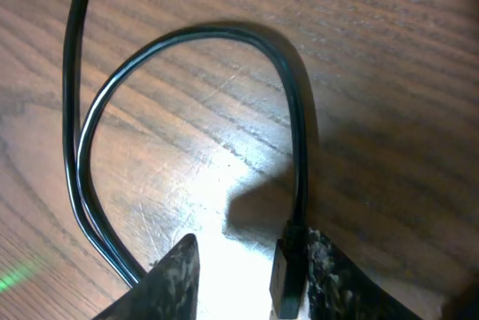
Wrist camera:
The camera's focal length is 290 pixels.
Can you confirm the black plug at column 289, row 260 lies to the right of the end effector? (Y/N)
Y
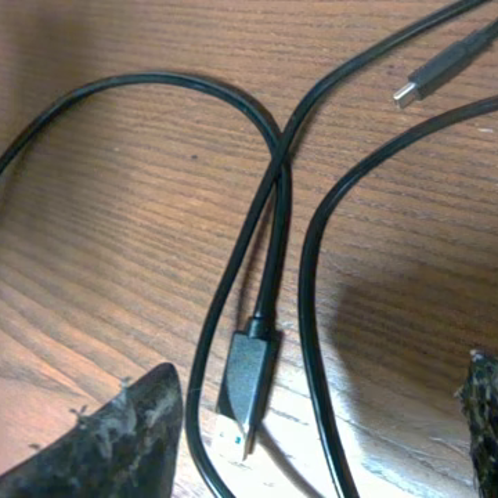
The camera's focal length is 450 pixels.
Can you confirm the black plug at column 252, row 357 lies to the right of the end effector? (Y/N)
N
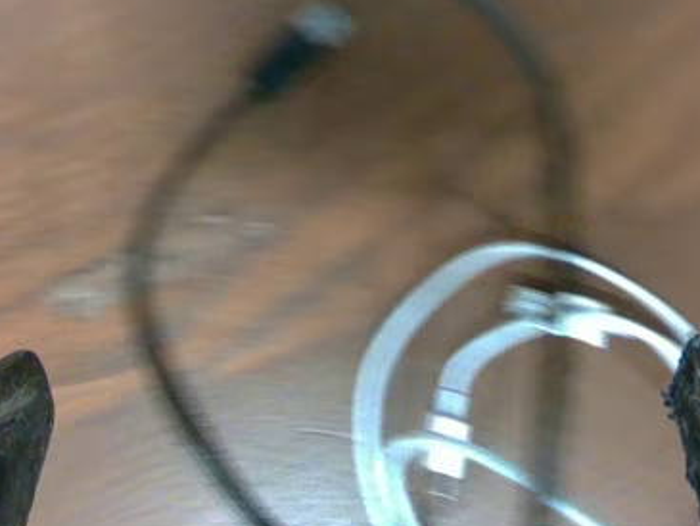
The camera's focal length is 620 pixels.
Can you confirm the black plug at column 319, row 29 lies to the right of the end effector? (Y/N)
N
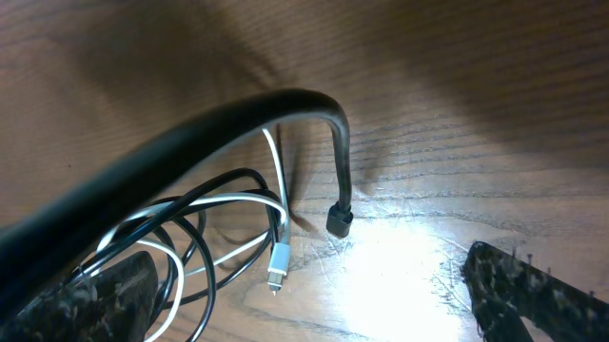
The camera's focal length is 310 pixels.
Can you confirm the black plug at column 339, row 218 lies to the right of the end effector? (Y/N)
Y
